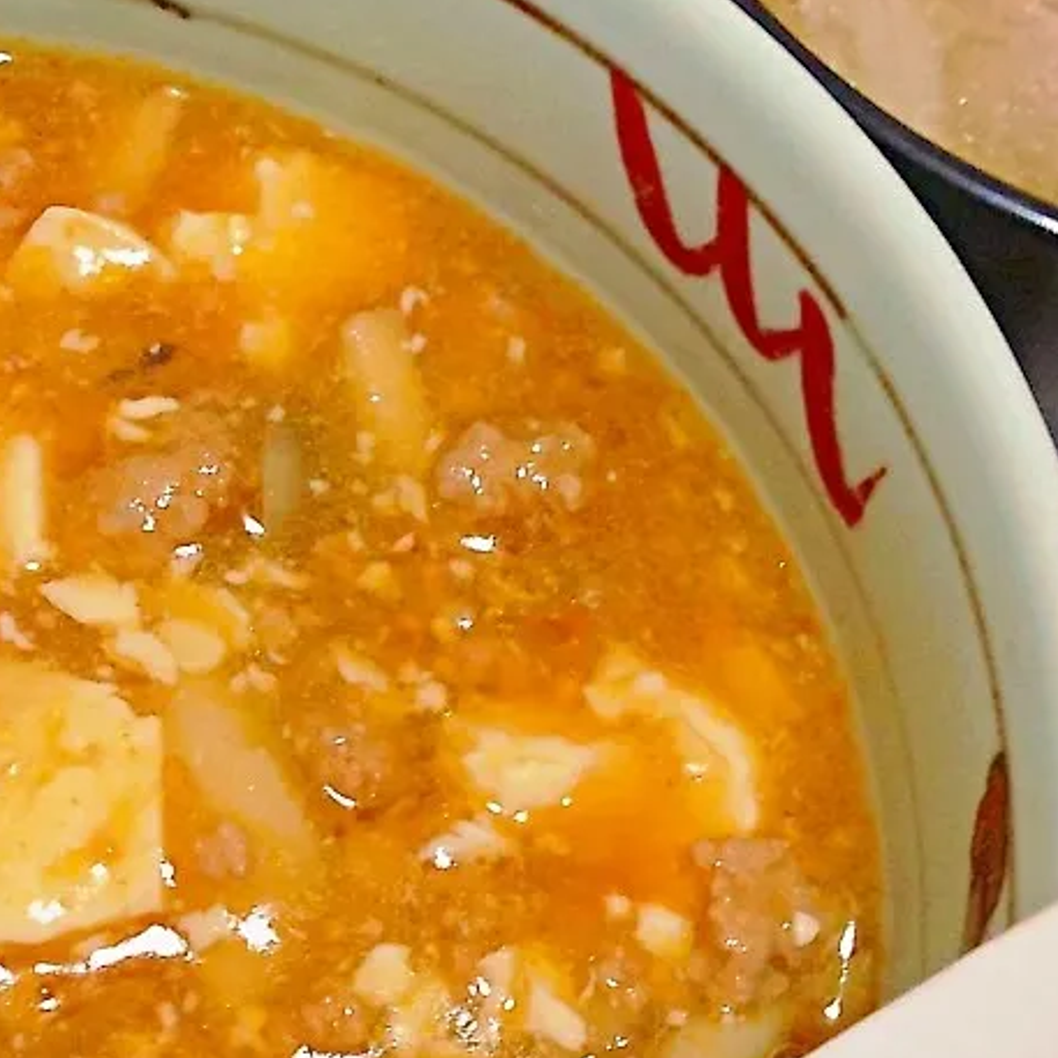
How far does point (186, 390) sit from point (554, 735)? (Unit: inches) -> 2 inches
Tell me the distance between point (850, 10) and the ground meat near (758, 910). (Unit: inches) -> 3 inches
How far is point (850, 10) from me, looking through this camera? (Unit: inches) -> 12 inches
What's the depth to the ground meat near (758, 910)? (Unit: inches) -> 11 inches
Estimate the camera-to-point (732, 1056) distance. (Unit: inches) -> 11 inches
